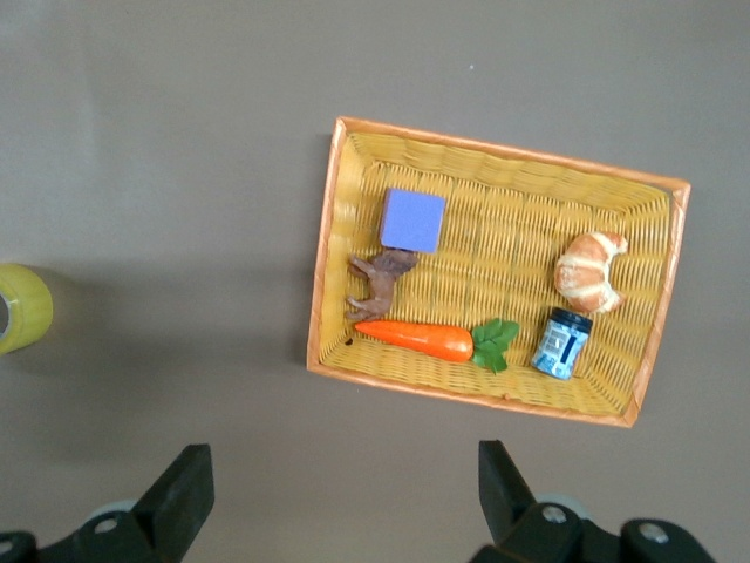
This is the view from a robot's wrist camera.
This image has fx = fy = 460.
From what the wrist cam shows, up or down to be dead-on the yellow basket @ (x=519, y=204)?
A. up B. down
Answer:
A
From what the wrist cam shows, up or down to be dead-on the brown toy animal @ (x=391, y=263)?
A. up B. down
Answer:
A
From what the wrist cam shows, up or down to be dead-on the purple block @ (x=413, y=216)?
A. up B. down
Answer:
A
From what the wrist cam shows, up or down to be dead-on the bread roll @ (x=581, y=270)?
A. up B. down
Answer:
A
How close are the fingertips to the orange carrot @ (x=441, y=340), distance-wise?
A. 15.3 inches B. 30.5 inches C. 122.3 inches D. 61.1 inches
Answer:
A
What's the camera's distance to the bread roll @ (x=581, y=270)?
A. 20.3 inches B. 44.0 inches
Answer:
A
How far does the hand need to go straight ahead to be even with the yellow basket @ (x=519, y=204)?
A. 15.5 inches B. 28.5 inches C. 4.6 inches D. 8.5 inches
Answer:
A
gripper has to go left to reach the bread roll @ (x=581, y=270)?
A. No B. Yes
Answer:
A
